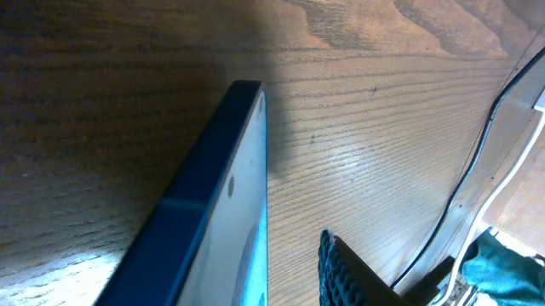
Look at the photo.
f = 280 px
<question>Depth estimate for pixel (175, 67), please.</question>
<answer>about 6.9 cm</answer>
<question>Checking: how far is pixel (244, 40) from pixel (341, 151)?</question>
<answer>about 7.5 cm</answer>
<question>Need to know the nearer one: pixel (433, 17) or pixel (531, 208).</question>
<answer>pixel (433, 17)</answer>
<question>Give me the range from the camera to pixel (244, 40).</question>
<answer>about 7.7 cm</answer>
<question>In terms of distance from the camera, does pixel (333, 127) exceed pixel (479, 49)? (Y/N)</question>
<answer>N</answer>
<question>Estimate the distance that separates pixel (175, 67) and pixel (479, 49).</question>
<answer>about 19.1 cm</answer>
